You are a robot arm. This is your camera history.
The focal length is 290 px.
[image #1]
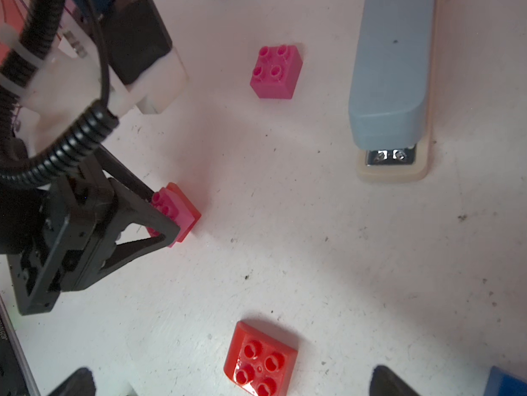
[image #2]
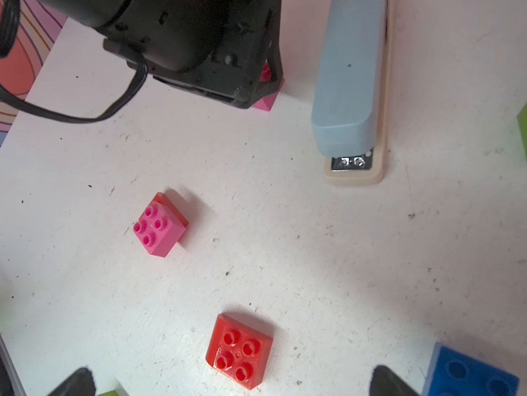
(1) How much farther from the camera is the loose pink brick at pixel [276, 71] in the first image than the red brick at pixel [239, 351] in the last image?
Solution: 4.3 centimeters
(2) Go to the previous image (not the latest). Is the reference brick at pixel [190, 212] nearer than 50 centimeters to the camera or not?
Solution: Yes
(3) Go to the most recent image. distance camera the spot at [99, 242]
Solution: Approximately 30.5 centimeters
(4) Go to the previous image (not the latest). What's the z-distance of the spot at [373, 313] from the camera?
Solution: Approximately 18.1 centimeters
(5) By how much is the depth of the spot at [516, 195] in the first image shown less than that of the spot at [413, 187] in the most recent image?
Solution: 3.6 centimeters
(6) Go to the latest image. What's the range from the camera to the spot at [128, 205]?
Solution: Approximately 30.4 centimeters
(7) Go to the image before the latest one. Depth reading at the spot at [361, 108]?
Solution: Approximately 15.1 centimeters
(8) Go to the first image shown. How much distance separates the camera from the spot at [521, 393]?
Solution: Approximately 13.0 centimeters
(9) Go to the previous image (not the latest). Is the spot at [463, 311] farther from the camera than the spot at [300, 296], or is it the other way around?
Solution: The spot at [300, 296]
